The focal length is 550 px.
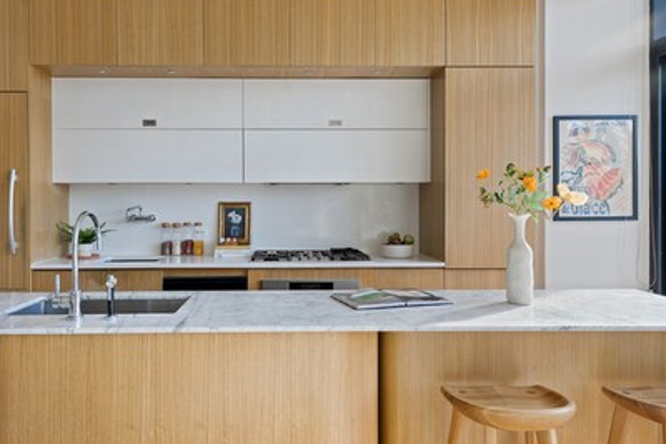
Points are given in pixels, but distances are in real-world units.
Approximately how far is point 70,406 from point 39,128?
213 cm

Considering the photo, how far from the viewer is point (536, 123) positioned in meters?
3.64

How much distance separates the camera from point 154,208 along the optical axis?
3796mm

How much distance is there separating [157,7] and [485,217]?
238 cm

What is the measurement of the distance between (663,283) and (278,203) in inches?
98.2

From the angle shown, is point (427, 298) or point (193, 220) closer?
point (427, 298)

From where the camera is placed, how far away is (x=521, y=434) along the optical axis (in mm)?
2034

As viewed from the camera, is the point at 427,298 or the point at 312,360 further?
the point at 427,298

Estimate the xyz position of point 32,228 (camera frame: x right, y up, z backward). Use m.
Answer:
(-1.80, -0.04, -3.12)

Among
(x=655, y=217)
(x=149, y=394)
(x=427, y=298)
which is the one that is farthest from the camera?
(x=655, y=217)

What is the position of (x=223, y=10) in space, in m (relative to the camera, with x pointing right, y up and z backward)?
(-0.66, 1.28, -3.21)

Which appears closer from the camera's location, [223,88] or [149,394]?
[149,394]

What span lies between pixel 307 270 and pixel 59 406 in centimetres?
181

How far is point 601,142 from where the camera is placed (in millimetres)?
3660

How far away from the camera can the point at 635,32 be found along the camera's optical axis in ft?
11.9

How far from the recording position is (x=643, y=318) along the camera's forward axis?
1889 millimetres

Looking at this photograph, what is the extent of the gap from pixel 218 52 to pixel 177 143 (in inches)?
25.4

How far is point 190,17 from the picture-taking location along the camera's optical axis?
3185mm

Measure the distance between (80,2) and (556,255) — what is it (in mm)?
3379

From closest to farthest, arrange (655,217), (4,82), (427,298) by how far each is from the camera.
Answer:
1. (427,298)
2. (4,82)
3. (655,217)

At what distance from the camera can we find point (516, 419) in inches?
65.7

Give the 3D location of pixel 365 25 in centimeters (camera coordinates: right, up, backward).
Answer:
(19, 120, -331)

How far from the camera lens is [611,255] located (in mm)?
3699
